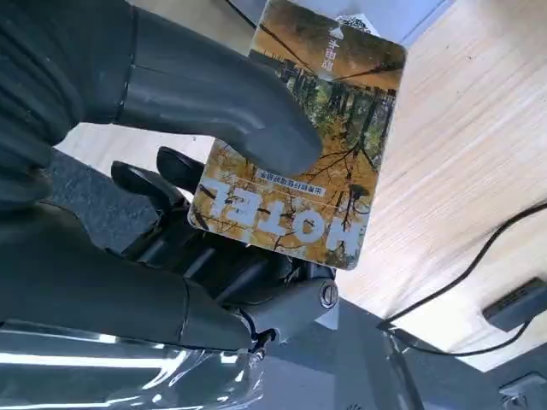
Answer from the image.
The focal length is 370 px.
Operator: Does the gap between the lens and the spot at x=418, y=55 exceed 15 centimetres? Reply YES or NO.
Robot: YES
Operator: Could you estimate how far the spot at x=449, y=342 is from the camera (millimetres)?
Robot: roughly 421 millimetres
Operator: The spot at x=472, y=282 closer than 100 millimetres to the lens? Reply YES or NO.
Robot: NO
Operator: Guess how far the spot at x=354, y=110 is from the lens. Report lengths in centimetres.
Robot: roughly 12.2 centimetres
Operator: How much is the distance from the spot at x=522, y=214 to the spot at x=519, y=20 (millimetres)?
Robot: roughly 162 millimetres
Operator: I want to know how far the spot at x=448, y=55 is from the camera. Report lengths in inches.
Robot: roughly 8.1 inches
